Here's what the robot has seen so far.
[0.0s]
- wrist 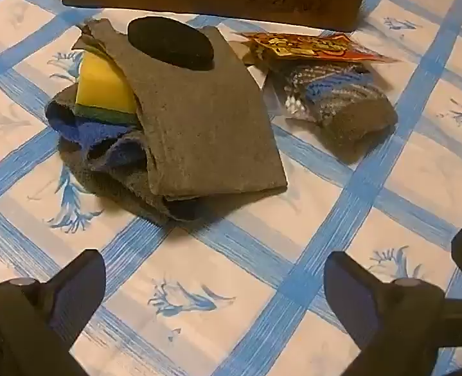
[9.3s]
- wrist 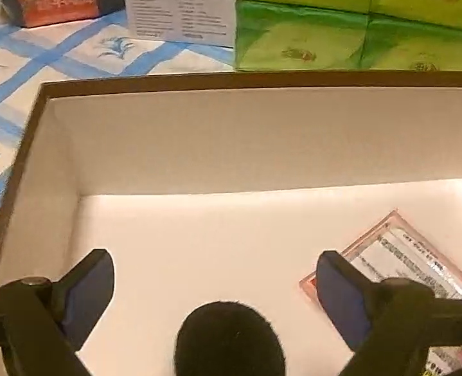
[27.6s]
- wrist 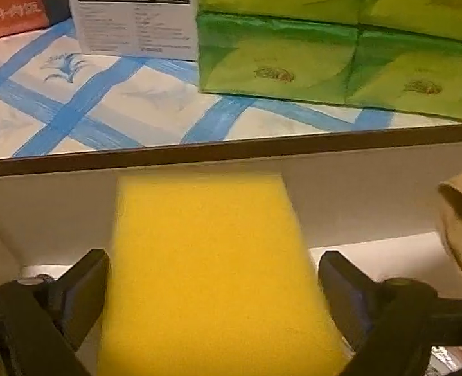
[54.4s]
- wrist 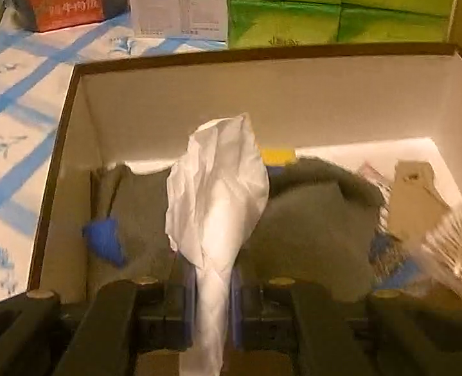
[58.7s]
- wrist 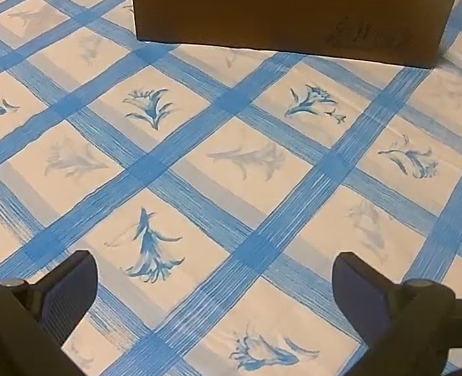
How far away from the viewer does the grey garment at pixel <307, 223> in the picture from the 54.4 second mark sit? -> About 11.3 inches.
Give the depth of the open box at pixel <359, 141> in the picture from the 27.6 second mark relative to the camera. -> Estimated at 9.6 inches.
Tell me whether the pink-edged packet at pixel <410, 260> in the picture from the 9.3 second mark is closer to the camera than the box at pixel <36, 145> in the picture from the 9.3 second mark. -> No
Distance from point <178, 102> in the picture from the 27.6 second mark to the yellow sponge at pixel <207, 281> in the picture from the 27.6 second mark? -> That's roughly 11.9 inches.
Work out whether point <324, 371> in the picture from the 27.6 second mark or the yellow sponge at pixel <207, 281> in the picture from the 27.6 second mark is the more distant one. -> The yellow sponge at pixel <207, 281> in the picture from the 27.6 second mark, I'd say.
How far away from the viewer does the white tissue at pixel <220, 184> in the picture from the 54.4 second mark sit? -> Approximately 6.1 inches.
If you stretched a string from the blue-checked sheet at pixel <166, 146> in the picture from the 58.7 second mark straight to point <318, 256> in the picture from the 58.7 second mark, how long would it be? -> About 6.5 inches apart.
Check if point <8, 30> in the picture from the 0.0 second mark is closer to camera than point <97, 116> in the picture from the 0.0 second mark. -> No
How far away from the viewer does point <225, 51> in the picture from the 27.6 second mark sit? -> I'd say 15.3 inches.
